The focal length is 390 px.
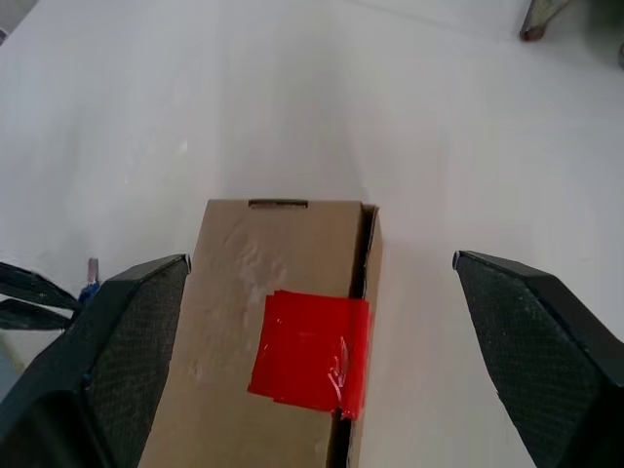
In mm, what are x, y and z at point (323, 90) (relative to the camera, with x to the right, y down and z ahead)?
(11, -106, 284)

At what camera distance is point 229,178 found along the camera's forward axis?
0.933ft

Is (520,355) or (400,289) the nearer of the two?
(520,355)

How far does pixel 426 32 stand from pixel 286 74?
10.8cm

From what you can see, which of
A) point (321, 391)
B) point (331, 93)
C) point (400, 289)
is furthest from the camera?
point (331, 93)

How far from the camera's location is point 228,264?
189 mm

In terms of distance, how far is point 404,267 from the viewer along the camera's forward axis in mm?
218

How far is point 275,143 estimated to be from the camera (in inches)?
11.09

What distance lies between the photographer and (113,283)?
7.1 centimetres

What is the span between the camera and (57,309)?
0.860 feet

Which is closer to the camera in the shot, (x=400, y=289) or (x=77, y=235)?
(x=400, y=289)

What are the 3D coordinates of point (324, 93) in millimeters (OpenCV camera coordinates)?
(12, -104, 283)

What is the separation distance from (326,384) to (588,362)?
111 mm

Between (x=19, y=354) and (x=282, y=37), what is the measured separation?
325mm

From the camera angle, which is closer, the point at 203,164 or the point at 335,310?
the point at 335,310

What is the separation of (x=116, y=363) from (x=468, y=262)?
0.269ft

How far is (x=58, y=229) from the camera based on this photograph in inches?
12.92

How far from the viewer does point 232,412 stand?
16.2 cm

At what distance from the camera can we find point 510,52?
24.4 cm

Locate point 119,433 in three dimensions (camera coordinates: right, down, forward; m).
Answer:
(-0.031, 0.033, 0.063)

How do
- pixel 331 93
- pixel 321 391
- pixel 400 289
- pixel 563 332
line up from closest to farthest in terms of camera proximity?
1. pixel 563 332
2. pixel 321 391
3. pixel 400 289
4. pixel 331 93

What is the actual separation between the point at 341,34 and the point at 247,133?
4.21 inches
